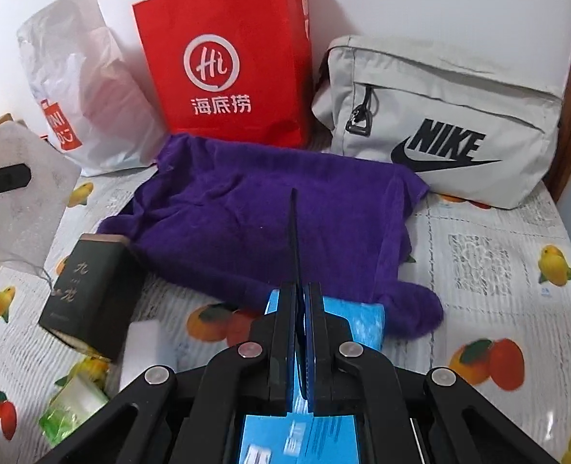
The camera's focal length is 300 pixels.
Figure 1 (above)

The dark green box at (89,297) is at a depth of 228 millimeters.
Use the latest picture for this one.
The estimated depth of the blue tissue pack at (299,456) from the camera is 141 millimeters.
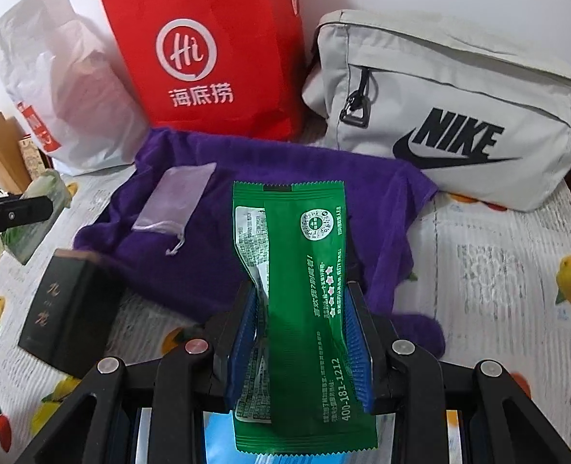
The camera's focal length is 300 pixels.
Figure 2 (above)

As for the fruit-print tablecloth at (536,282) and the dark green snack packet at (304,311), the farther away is the fruit-print tablecloth.
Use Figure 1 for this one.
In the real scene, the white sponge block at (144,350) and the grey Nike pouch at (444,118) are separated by 383 millimeters, point to point.
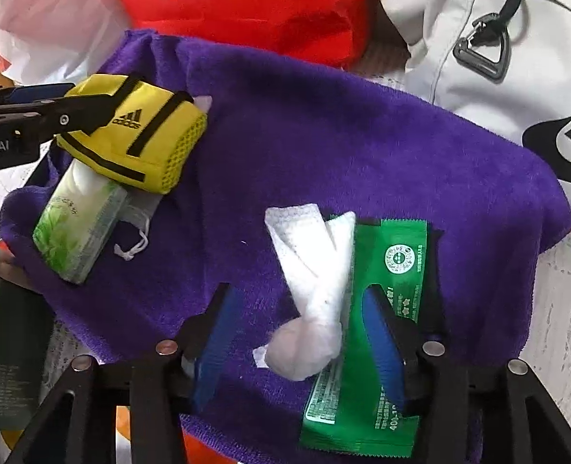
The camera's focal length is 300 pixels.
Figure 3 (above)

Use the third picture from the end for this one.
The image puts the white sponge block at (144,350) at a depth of 202 millimeters.
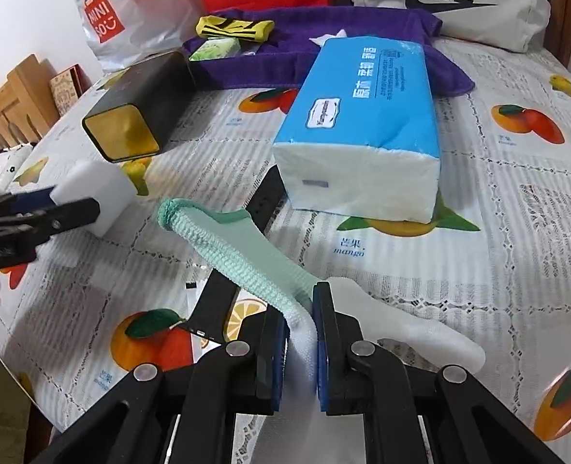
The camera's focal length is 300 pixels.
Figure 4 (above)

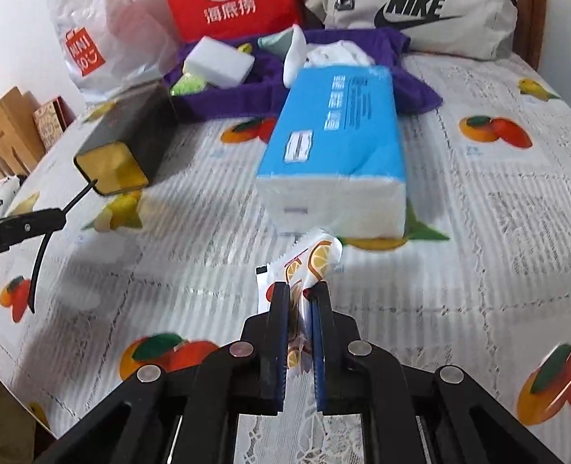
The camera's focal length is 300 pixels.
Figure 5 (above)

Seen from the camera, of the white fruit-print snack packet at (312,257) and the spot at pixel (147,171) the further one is the spot at pixel (147,171).
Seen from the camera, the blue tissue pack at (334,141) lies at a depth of 171 millimeters.
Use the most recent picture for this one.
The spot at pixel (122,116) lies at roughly 265 millimeters from the camera.
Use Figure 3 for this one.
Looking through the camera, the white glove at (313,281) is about 138 millimeters away.
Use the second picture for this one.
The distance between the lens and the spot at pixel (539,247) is 242 millimeters.
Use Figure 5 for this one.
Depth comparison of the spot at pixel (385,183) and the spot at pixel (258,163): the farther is the spot at pixel (258,163).
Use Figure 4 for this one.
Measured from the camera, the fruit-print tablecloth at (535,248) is 137 millimeters away.
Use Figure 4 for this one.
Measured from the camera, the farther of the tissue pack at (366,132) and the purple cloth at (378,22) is the purple cloth.
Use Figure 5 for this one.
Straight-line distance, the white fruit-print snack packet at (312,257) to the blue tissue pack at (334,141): 83 millimeters.
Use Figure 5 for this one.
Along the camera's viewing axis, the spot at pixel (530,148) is 212 millimeters out.
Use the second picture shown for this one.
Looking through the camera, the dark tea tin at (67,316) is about 205 millimeters away.
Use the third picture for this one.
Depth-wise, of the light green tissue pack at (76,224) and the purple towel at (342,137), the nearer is the light green tissue pack.
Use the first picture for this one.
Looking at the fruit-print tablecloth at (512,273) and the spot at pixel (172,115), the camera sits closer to the fruit-print tablecloth at (512,273).
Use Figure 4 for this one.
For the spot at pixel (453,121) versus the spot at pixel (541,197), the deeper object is the spot at pixel (453,121).
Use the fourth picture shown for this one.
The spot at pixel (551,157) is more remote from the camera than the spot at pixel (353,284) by 23 millimeters.
